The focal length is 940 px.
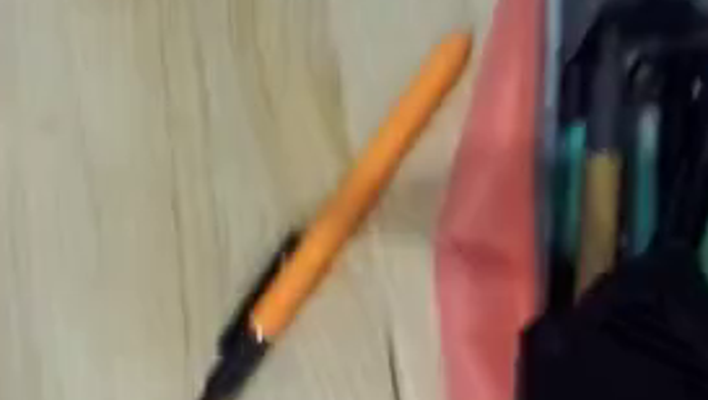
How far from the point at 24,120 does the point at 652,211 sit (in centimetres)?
21.4

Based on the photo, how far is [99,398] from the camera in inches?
12.53

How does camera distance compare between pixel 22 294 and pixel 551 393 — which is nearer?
pixel 551 393

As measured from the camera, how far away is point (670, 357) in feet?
0.493

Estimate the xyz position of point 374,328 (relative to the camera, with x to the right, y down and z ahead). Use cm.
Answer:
(0.7, 4.0, 29.3)

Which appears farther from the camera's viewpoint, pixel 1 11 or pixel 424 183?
pixel 1 11

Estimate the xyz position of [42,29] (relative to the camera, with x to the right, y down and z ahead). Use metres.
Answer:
(-0.104, -0.058, 0.342)

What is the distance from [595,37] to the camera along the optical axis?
0.806 feet

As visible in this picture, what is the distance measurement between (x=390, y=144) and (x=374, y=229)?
0.028 m

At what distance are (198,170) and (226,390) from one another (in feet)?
0.235

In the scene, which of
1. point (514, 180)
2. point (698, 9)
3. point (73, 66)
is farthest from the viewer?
point (73, 66)

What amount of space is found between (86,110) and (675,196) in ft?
0.649

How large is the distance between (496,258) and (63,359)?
0.564 feet

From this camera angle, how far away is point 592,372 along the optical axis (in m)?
0.149

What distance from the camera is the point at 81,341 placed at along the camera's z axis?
32.3 cm

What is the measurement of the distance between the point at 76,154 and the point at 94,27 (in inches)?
1.71

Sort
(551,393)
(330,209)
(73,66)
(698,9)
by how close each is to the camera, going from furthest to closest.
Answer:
(73,66) > (330,209) > (698,9) > (551,393)

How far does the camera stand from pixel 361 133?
0.302 meters

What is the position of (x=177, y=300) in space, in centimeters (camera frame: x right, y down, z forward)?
(-5.5, 3.2, 31.4)

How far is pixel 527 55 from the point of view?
0.209 meters

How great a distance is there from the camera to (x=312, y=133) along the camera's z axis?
0.307 m

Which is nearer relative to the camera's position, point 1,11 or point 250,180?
point 250,180

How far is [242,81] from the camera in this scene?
1.038 feet
